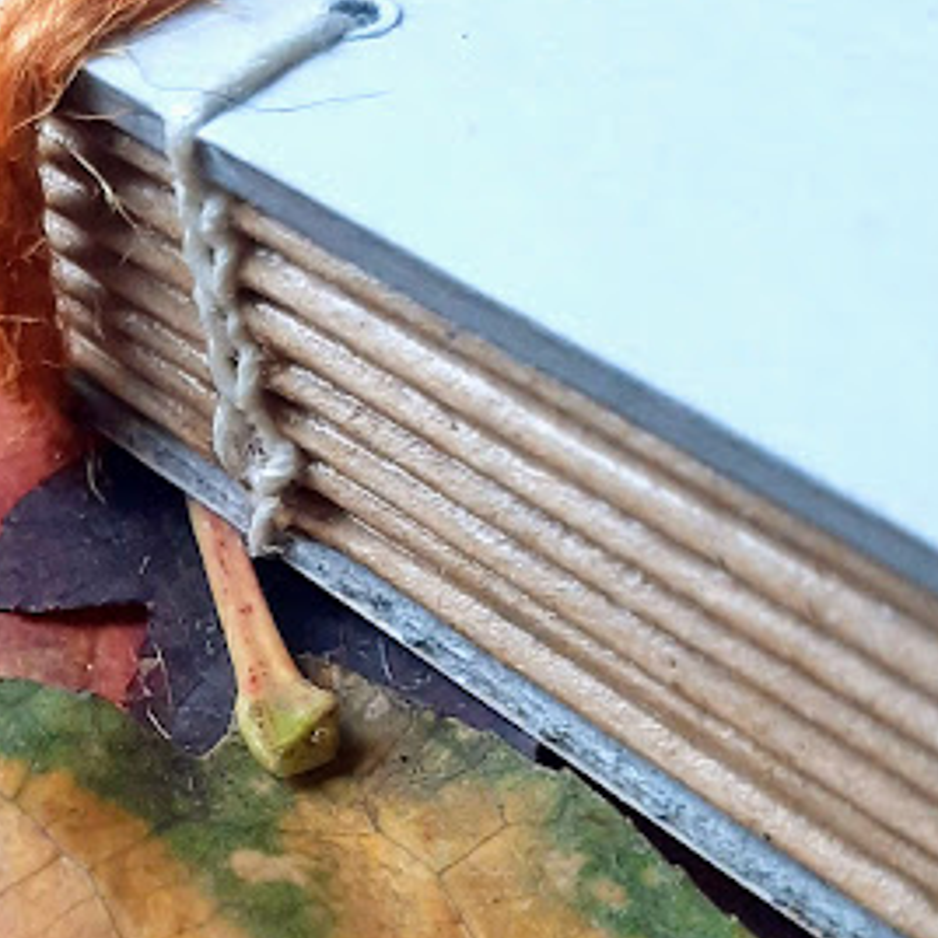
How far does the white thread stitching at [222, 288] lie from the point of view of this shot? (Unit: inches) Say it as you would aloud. six inches
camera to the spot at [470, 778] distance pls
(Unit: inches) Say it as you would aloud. six inches
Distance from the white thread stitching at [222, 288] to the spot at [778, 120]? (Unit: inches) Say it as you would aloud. one inch
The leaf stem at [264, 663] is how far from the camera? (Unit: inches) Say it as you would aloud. six inches
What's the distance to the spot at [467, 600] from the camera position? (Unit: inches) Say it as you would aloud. six inches
